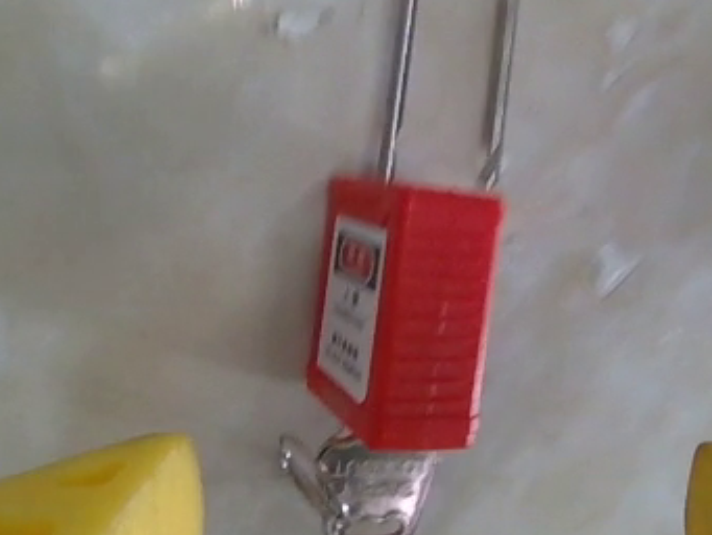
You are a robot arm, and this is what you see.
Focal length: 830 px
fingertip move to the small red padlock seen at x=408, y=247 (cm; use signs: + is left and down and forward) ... 1, 0, 5
